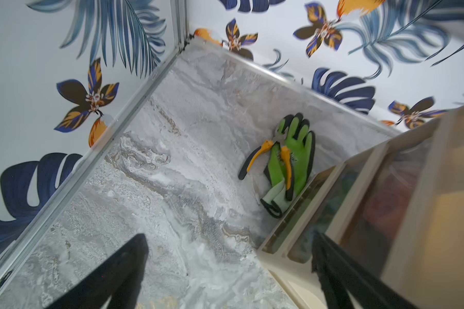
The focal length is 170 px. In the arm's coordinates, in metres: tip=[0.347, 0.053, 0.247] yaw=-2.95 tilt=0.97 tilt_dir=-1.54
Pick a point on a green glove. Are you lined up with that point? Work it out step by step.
Green glove: at (295, 159)
Spot straight below the gripper: (200, 243)
Error right in the picture ≈ 0.194 m
Error up in the picture ≈ 0.154 m
Picture right, in the arm's axes = (cos(yaw), sin(yaw)) = (cos(-2.95), sin(-2.95)) = (-0.982, -0.190)
Picture up, in the arm's axes = (-sin(yaw), cos(yaw)) = (0.190, -0.982)
Move = error right × picture right + error up × picture up = 0.194 × (-0.982, -0.190) + 0.154 × (0.190, -0.982) = (-0.161, -0.188) m
Target = tip + move = (0.347, 0.053) + (-0.161, -0.188) = (0.186, -0.135) m
Distance to move = √((-0.161)² + (-0.188)²) = 0.248 m
Lined up (within 0.02 m)? 0.248 ≥ 0.02, so no
